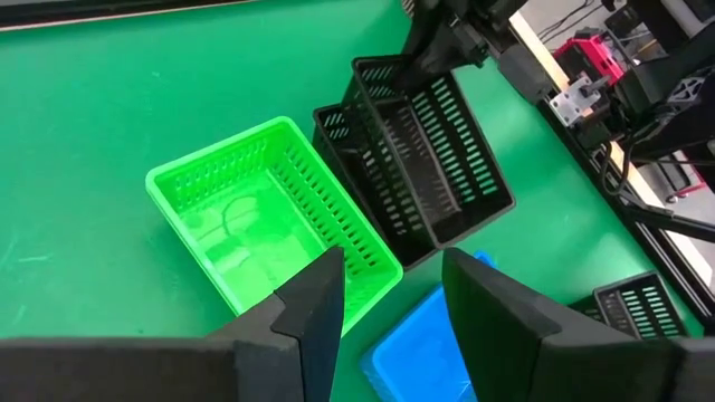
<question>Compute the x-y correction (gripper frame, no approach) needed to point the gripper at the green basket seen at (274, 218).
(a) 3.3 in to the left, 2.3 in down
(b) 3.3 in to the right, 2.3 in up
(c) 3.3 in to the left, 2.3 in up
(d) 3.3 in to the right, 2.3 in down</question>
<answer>a</answer>
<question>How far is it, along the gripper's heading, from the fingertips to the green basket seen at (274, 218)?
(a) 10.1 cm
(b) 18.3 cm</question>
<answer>b</answer>
